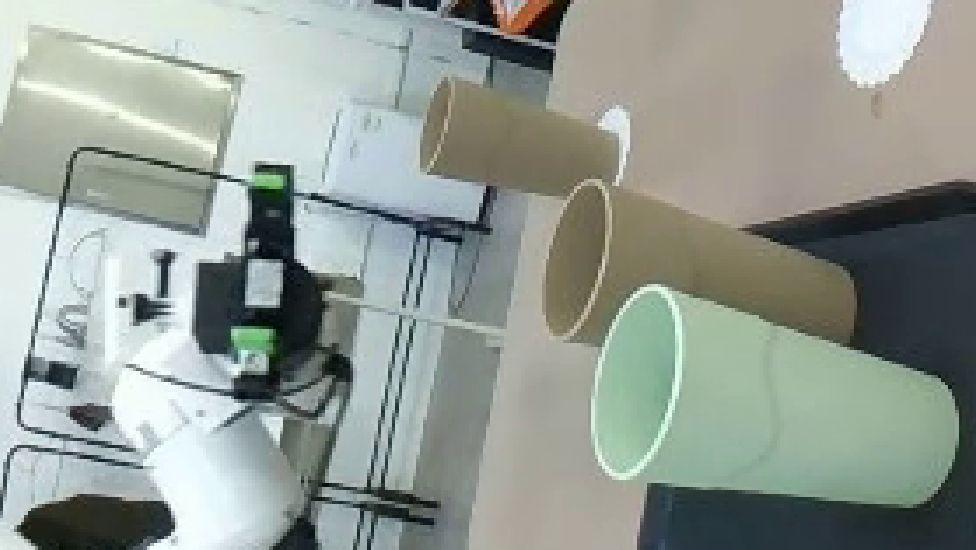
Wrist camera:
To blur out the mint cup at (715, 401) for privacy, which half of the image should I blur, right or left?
right
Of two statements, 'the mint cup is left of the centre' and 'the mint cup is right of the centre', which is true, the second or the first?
the second
